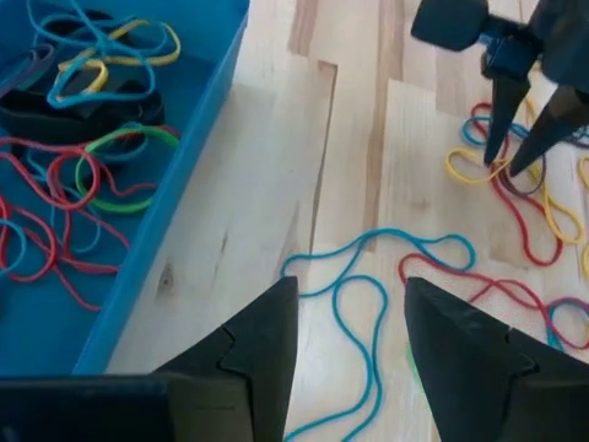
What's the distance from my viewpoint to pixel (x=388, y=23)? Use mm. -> 353
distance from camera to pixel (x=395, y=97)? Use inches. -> 12.7
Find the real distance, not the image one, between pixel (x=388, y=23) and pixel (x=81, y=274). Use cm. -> 31.6
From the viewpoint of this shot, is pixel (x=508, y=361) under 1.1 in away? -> No
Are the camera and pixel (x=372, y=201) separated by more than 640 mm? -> No
